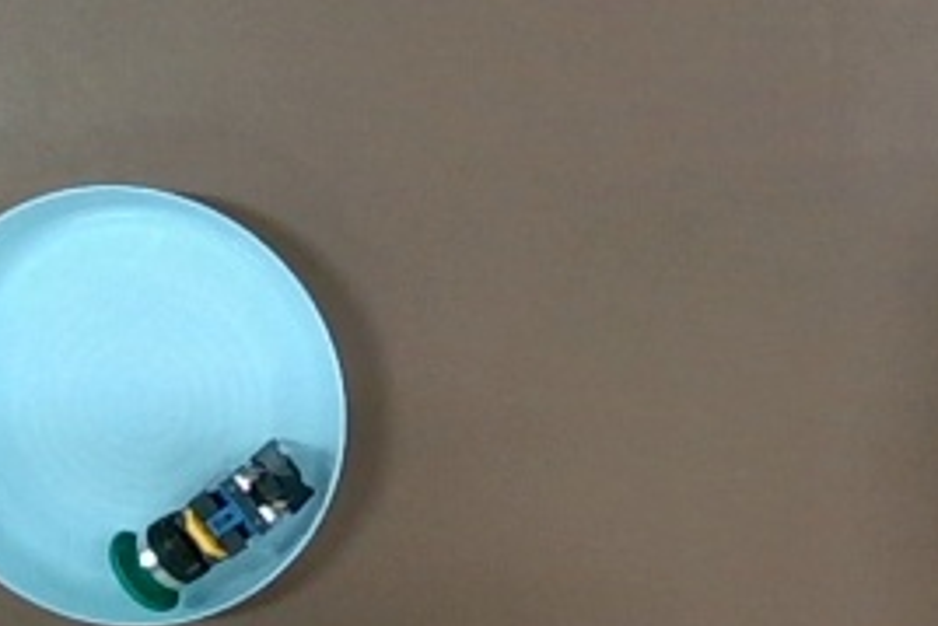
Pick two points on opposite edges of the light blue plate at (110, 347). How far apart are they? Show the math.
Real size ≈ 18.2 cm
Edge pixels: (124, 187), (124, 624)
Size in pixels = 624 − 187 = 437 px
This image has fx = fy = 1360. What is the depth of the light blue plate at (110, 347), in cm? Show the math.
Depth = focal length × real size ÷ size in pixels = 1360 × 18.2 ÷ 437 = 56.6 cm
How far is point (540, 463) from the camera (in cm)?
57.3
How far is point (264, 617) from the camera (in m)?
0.584
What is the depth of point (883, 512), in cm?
57.3
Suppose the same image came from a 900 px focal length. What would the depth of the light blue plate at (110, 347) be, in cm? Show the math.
Depth = focal length × real size ÷ size in pixels = 900 × 18.2 ÷ 437 = 37.5 cm
